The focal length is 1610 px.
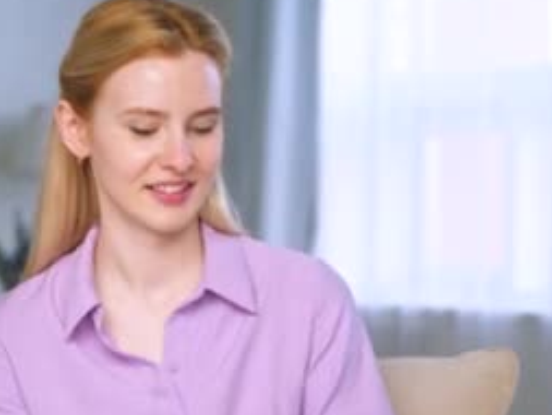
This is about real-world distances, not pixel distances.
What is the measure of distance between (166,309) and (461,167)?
414 cm

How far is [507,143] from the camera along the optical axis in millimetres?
5731

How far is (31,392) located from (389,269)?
4404 mm

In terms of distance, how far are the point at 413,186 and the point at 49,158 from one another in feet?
13.7

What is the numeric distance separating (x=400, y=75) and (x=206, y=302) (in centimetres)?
434

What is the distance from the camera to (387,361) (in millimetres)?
2027

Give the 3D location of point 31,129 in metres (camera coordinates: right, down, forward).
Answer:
(-0.94, -0.30, 6.19)

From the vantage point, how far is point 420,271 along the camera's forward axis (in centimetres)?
598

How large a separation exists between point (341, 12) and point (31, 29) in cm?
126

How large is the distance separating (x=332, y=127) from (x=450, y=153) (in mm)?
577

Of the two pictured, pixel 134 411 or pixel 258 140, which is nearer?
pixel 134 411

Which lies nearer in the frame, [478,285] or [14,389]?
[14,389]

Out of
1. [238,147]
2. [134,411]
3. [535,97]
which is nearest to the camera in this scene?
[134,411]

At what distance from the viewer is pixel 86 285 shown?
5.92ft

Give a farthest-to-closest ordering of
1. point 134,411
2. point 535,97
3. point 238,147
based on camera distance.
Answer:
point 238,147 → point 535,97 → point 134,411

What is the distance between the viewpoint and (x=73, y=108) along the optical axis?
1.81m

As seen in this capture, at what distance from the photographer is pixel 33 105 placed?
251 inches

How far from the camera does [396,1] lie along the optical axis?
6.10m

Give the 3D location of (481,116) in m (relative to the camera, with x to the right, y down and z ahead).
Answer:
(0.72, -0.32, 5.83)

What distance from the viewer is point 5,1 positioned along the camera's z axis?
6.43 m

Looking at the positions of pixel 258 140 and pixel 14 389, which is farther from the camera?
pixel 258 140

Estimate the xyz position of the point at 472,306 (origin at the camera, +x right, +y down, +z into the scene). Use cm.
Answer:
(70, 36, 585)

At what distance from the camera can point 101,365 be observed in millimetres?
1785
